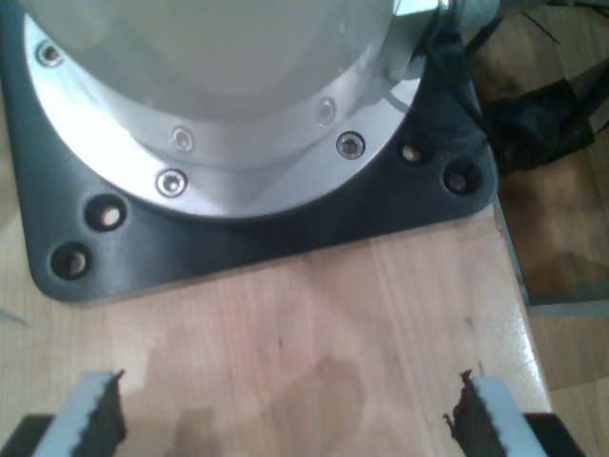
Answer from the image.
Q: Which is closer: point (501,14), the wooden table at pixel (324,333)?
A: point (501,14)
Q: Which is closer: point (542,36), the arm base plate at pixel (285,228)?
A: the arm base plate at pixel (285,228)
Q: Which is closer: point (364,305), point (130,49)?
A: point (130,49)
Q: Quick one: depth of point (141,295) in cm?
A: about 18.1cm
